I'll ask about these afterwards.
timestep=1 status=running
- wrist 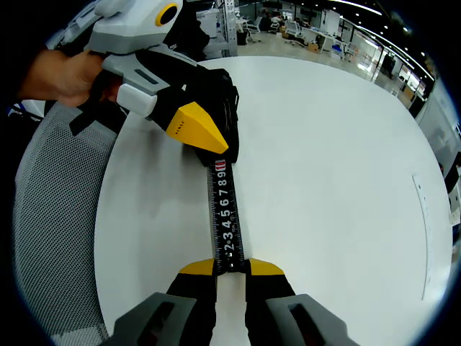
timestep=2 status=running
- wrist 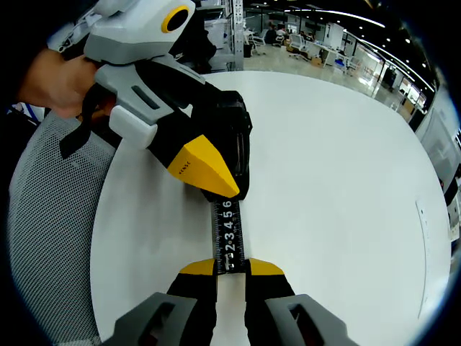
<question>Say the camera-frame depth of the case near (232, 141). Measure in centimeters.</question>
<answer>10.5cm.</answer>
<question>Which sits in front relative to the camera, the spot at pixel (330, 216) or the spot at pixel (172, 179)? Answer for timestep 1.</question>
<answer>The spot at pixel (330, 216).</answer>
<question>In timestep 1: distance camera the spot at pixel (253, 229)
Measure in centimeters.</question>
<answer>13.6cm.</answer>
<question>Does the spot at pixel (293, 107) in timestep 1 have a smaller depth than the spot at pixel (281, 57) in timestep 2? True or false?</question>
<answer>True.</answer>
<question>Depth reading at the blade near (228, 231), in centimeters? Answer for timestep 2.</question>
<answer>11.6cm.</answer>
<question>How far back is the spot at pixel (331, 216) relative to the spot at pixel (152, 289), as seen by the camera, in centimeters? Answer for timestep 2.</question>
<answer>3.0cm.</answer>
